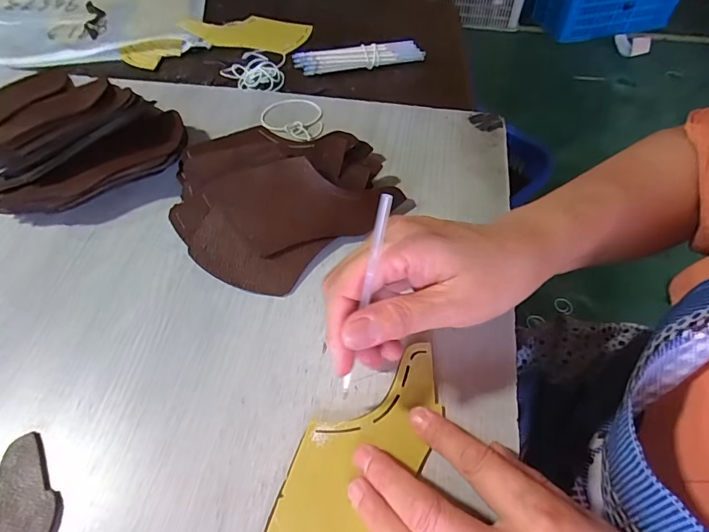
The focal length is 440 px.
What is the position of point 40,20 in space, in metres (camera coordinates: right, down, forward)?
(-0.403, -0.316, 0.573)

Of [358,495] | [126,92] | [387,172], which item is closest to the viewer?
[358,495]

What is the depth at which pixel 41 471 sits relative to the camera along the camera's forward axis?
249 mm

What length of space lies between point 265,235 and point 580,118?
6.164 ft

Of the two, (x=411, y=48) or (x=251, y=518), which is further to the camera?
(x=411, y=48)

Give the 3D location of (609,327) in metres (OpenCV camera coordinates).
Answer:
(0.288, 0.069, 0.482)

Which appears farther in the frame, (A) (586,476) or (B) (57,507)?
(A) (586,476)

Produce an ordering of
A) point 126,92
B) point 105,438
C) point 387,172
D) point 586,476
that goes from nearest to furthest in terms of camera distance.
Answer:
1. point 105,438
2. point 586,476
3. point 387,172
4. point 126,92

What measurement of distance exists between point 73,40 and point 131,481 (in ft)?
1.791

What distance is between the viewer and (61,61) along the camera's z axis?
51.7 centimetres

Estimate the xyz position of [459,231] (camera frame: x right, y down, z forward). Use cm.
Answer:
(5.6, -1.8, 22.7)

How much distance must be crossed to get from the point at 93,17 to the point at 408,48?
0.411m

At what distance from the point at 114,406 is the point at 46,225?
181mm

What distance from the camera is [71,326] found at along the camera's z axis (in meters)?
0.307

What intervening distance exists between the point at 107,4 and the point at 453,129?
0.496 metres

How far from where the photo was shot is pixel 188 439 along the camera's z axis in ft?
0.846

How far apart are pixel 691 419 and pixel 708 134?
21.9cm

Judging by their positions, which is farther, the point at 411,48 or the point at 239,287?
the point at 411,48

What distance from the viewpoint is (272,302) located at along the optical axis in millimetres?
314

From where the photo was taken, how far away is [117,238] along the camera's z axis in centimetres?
35.2

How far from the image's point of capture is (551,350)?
47.4 cm

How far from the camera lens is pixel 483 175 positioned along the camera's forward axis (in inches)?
15.52

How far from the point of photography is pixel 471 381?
27.5 centimetres
